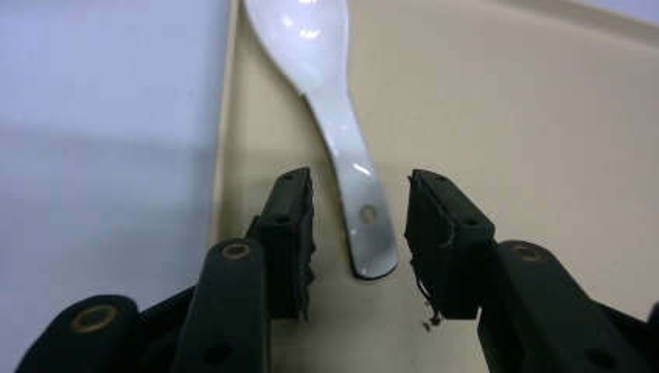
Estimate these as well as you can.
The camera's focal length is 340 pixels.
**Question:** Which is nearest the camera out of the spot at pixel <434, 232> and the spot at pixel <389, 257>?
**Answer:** the spot at pixel <434, 232>

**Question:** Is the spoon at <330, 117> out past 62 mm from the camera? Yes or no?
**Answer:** yes

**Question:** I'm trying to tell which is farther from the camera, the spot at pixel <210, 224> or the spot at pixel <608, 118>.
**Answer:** the spot at pixel <608, 118>

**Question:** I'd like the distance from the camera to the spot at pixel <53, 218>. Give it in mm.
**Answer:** about 96 mm

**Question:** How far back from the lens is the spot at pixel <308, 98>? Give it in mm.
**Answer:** about 131 mm

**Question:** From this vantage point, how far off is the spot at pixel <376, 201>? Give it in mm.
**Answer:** about 123 mm

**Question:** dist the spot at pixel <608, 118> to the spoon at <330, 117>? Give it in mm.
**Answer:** about 177 mm

